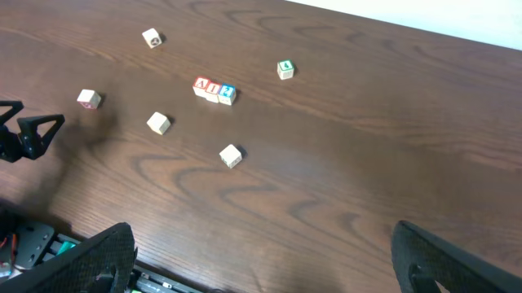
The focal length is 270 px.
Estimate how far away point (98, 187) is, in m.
0.520
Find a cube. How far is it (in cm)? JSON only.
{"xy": [90, 98], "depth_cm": 57.3}
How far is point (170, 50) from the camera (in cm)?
67.1
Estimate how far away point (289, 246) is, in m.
0.466
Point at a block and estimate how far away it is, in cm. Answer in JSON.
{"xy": [158, 122], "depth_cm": 54.7}
